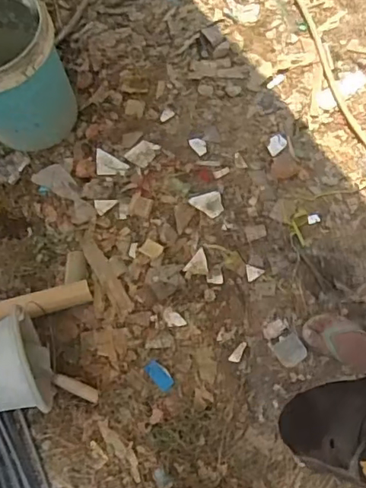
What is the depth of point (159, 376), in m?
1.379
